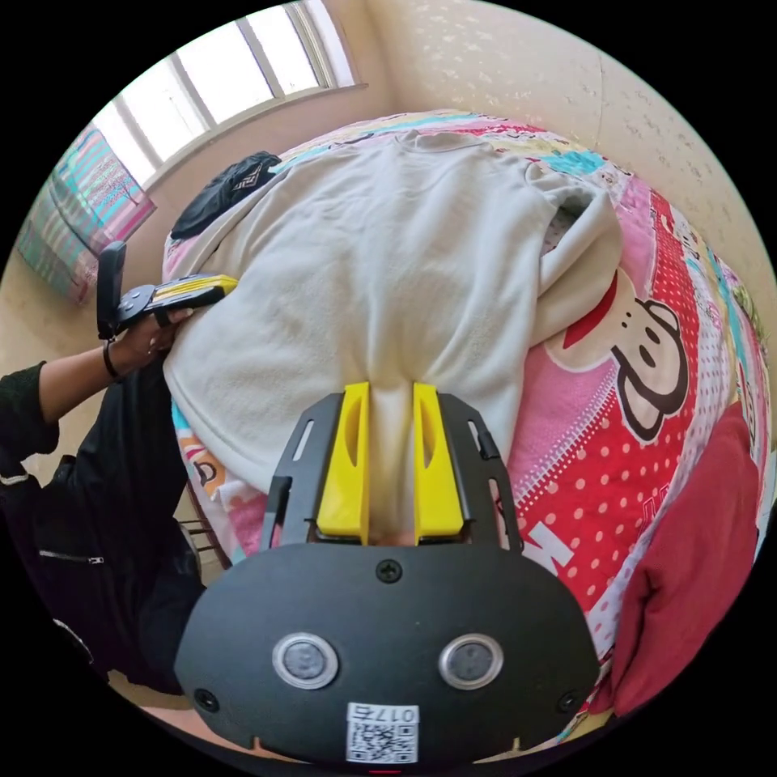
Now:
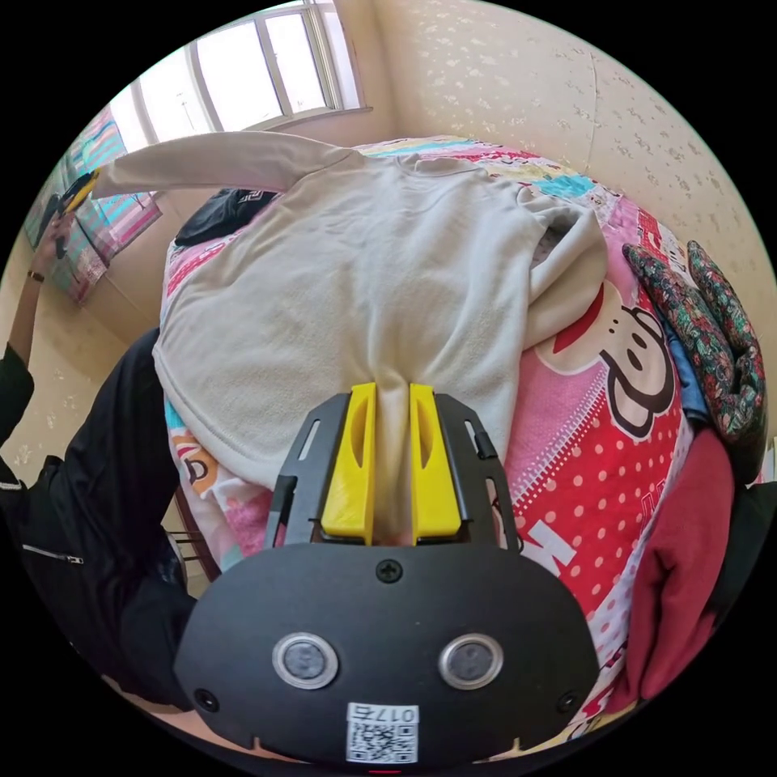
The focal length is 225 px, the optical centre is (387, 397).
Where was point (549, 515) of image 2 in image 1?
[549, 517]
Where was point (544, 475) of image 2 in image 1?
[546, 477]
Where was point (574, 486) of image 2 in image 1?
[575, 489]
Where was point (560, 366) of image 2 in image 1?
[570, 362]
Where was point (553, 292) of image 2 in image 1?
[564, 283]
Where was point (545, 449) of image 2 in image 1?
[550, 452]
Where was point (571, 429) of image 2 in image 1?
[577, 430]
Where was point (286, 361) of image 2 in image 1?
[288, 364]
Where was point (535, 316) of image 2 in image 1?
[544, 310]
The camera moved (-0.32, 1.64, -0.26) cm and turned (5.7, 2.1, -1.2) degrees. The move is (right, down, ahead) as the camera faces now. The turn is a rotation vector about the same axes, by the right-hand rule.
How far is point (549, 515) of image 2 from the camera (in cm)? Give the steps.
Same point in image 1: (549, 517)
Lens distortion: too large to triangulate
Estimated depth ≈ 11.0 cm
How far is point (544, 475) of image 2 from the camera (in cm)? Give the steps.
Same point in image 1: (546, 477)
Lens distortion: too large to triangulate
Estimated depth ≈ 12.3 cm
